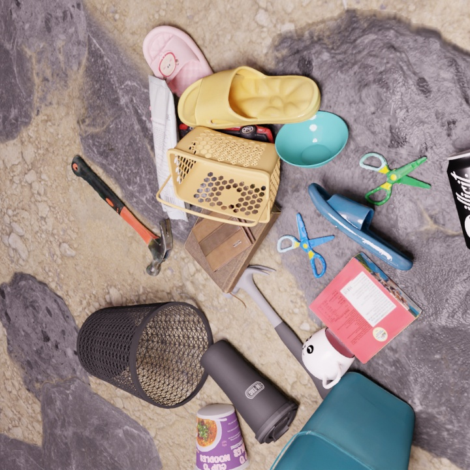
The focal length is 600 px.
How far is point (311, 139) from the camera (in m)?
0.986
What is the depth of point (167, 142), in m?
1.141
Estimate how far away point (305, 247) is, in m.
1.098
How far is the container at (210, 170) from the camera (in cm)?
102.8
